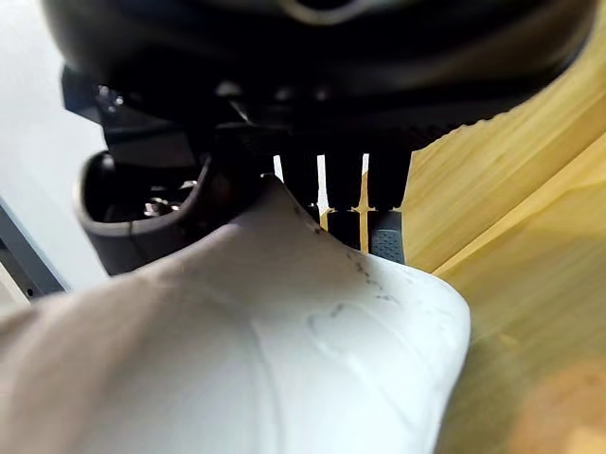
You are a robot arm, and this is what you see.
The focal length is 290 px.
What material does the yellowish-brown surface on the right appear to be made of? Wood, or a wood-effect material
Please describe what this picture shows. A black robotic gripper is positioned at a pale, smooth, curved object that rises to a point, with a yellowish-brown grained surface to the right.
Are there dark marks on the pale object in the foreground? Yes, there are.
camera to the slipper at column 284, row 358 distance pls 5.6 cm.
